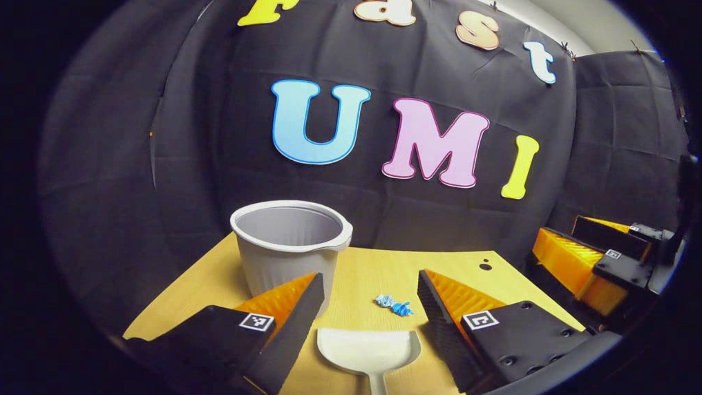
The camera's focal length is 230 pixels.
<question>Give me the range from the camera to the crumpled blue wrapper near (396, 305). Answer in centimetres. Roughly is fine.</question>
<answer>Estimated at 44 cm.</answer>
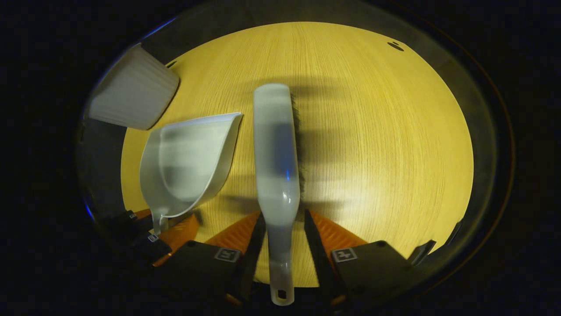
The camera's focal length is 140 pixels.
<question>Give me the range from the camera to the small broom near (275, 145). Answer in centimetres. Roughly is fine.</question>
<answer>Estimated at 11 cm.</answer>
